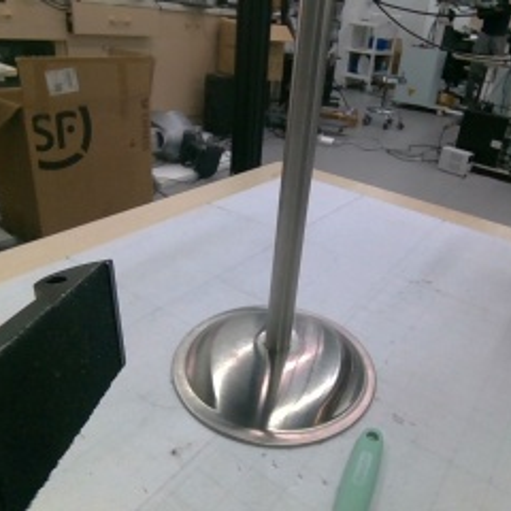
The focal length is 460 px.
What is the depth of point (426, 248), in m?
0.56
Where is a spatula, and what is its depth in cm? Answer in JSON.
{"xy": [360, 473], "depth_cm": 26.6}
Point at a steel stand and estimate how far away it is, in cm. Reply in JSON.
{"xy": [273, 373], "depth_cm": 32.7}
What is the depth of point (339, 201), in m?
0.67
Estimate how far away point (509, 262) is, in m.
0.55
